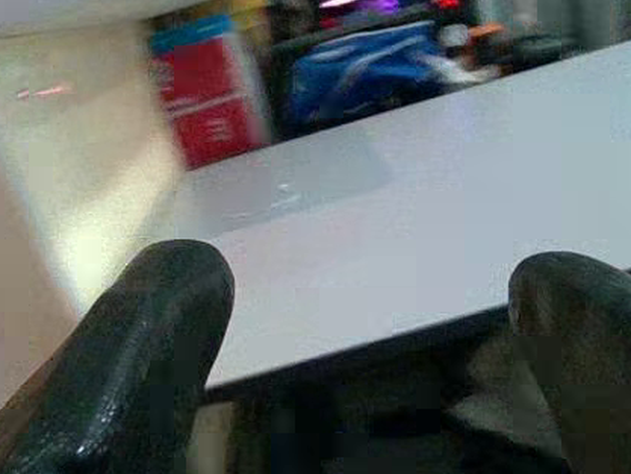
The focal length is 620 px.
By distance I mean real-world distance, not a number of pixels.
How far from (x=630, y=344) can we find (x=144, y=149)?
84.7cm

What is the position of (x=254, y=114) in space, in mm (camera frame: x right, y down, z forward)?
(-101, -205, 1020)

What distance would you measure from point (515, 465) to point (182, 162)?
0.685 meters

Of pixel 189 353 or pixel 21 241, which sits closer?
pixel 189 353

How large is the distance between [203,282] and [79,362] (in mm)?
26

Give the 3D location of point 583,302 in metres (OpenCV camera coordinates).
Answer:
(0.036, 0.009, 0.082)

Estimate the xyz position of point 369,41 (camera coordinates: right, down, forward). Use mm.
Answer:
(97, -349, 1084)

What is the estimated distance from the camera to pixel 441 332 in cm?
37.1

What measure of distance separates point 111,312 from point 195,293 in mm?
13

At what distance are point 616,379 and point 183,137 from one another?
0.991 meters

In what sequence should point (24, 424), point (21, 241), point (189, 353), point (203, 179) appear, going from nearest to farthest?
point (24, 424)
point (189, 353)
point (21, 241)
point (203, 179)

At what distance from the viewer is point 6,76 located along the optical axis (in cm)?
54.2

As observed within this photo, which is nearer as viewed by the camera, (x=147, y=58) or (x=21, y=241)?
(x=21, y=241)

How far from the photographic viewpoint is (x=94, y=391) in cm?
6.4

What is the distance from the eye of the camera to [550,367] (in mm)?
92

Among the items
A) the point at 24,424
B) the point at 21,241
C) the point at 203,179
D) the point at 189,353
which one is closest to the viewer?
the point at 24,424

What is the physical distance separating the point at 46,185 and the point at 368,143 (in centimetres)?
43.6

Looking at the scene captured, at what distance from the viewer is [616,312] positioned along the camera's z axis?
7.5 cm

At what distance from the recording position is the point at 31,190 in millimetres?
533

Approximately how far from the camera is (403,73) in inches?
41.03

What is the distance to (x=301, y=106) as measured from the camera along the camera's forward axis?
1.107 meters

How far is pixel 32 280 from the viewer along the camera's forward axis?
21.50 inches
